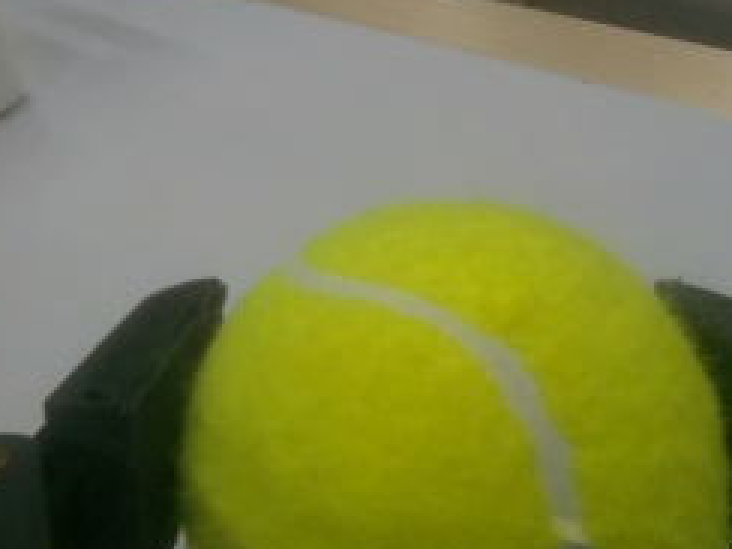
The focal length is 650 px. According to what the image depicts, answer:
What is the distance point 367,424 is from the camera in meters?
0.064

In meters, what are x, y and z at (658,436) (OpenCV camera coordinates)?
(0.030, 0.017, 0.066)

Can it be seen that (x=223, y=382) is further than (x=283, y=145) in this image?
No

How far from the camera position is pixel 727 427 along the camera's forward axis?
79 mm

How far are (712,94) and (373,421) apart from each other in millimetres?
309

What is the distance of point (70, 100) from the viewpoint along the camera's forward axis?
0.998ft

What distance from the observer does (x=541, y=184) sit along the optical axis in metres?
0.237

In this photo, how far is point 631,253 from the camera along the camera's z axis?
0.210 meters

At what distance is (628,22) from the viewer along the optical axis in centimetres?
165.7

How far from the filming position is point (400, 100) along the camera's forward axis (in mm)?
283

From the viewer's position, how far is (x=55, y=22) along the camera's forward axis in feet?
1.199

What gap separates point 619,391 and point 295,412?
3.3cm

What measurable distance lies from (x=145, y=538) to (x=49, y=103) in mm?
286

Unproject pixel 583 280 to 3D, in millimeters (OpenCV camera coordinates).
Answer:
(24, 1, 72)

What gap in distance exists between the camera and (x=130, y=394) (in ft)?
0.222

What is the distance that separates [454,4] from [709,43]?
147.4cm

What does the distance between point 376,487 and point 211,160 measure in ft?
0.724

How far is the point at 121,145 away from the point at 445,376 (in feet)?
0.814

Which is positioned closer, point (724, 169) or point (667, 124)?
point (724, 169)

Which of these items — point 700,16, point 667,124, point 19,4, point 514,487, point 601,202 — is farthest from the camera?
point 700,16

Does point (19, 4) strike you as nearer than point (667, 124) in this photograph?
No

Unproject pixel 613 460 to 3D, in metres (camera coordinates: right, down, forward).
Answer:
(0.025, 0.018, 0.064)

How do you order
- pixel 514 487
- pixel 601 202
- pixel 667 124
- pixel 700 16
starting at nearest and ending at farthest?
1. pixel 514 487
2. pixel 601 202
3. pixel 667 124
4. pixel 700 16
